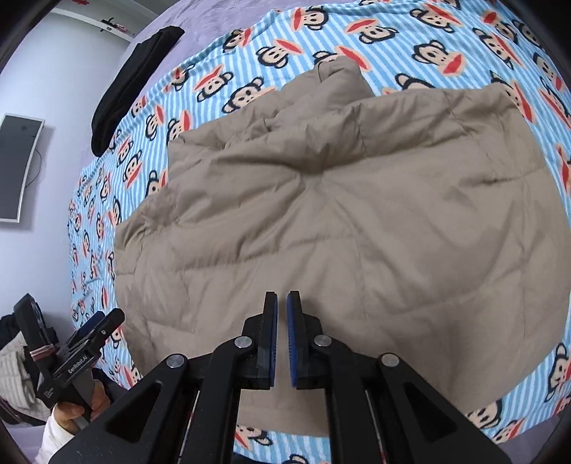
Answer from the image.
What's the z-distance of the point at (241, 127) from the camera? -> 200 millimetres
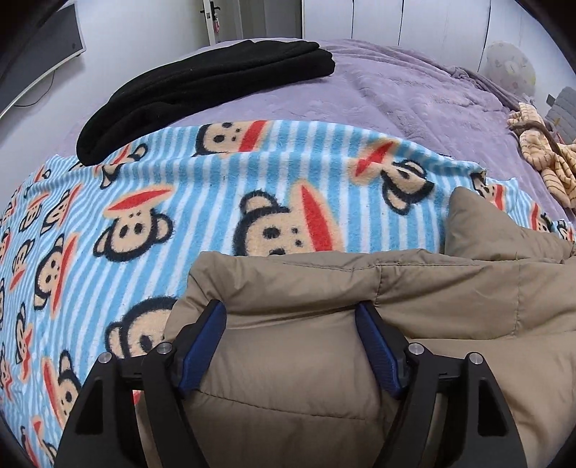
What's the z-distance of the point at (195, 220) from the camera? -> 145 millimetres
